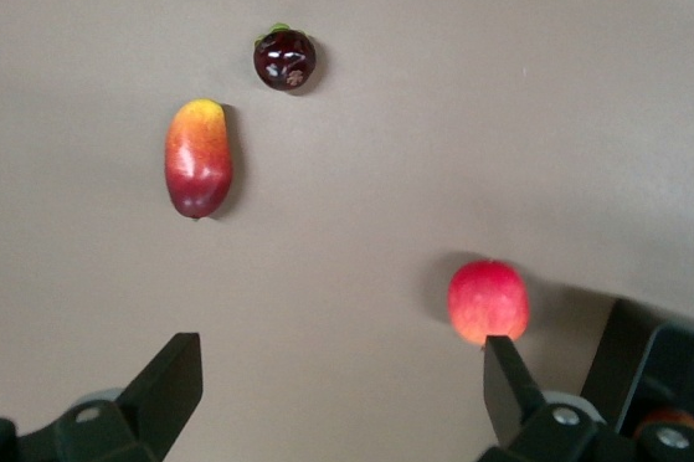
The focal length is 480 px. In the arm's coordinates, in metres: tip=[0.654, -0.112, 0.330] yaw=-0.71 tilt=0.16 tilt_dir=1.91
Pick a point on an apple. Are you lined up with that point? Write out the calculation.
Apple: at (488, 297)
Going straight down, the gripper lands at: (407, 234)
Gap right in the image ≈ 0.074 m
Gap up in the image ≈ -0.047 m
Image right, in the arm's axes = (cos(yaw), sin(yaw)) = (cos(-0.71), sin(-0.71)) = (0.758, -0.652)
Image up, in the arm's axes = (-sin(yaw), cos(yaw)) = (0.652, 0.758)
Move = gap right * image right + gap up * image up = 0.074 * (0.758, -0.652) + (-0.047) * (0.652, 0.758) = (0.025, -0.084) m
New position = tip + move = (0.654, -0.112) + (0.025, -0.084) = (0.679, -0.196) m
Length of the move = sqrt(0.025^2 + (-0.084)^2) = 0.088 m
Lined up (within 0.02 m)? 0.088 >= 0.02, so no
